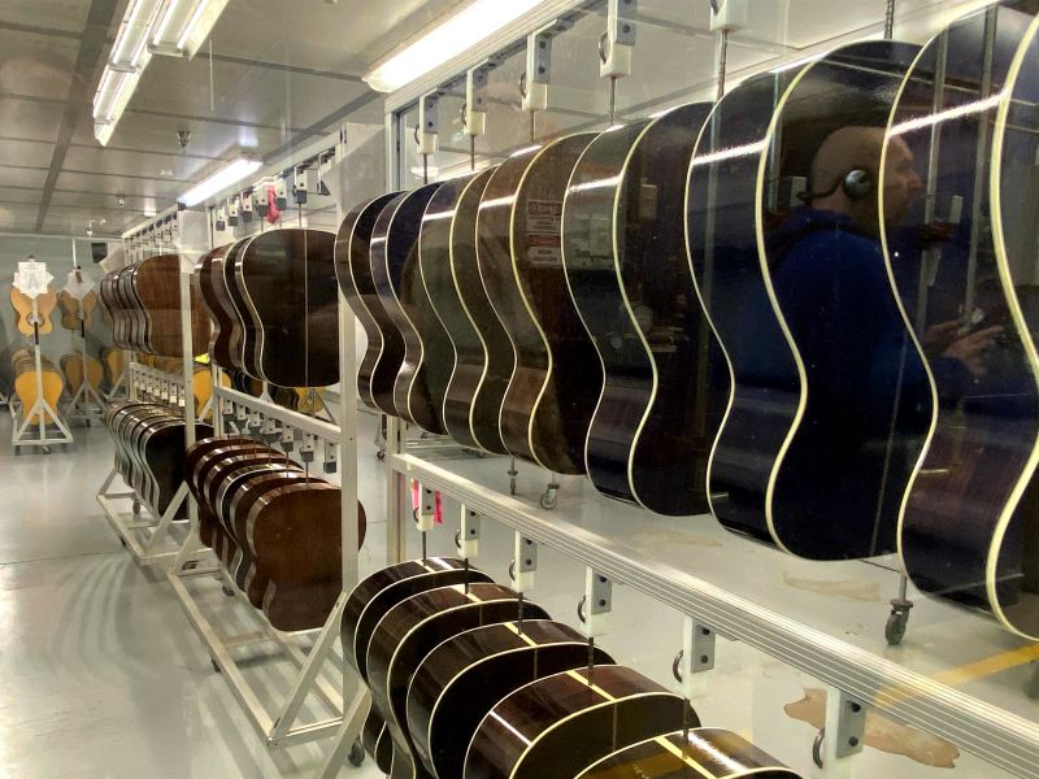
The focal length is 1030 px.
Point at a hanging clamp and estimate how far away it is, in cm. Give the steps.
Pixel: (477, 99)
Endpoints: (472, 135), (485, 60)
Apparent span = sqrt((485 - 472)^2 + (135 - 60)^2) = 76 px
Actual span: about 13.2 cm
Depth = focal length * actual span / apparent span = 1030 * 13.2 / 76 = 178.9 cm
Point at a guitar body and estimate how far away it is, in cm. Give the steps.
Pixel: (839, 317)
Endpoints: (831, 52), (847, 555)
Apparent span = sqrt((847 - 831)^2 + (555 - 52)^2) = 503 px
Actual span: about 51.5 cm
Depth = focal length * actual span / apparent span = 1030 * 51.5 / 503 = 105.5 cm
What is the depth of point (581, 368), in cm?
139.0
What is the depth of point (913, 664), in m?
1.04
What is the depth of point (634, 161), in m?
1.23
